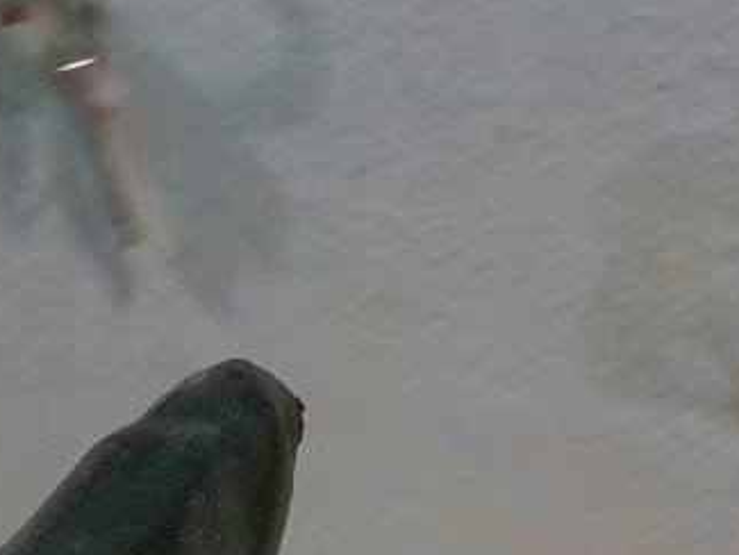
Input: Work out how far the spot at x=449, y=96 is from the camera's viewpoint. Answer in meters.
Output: 0.150
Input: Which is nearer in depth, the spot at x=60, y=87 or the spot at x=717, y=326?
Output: spot at x=717, y=326
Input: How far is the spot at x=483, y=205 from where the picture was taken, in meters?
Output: 0.157
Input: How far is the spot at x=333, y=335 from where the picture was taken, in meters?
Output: 0.184
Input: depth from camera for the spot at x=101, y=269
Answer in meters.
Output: 0.198
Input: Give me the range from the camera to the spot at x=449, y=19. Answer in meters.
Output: 0.144
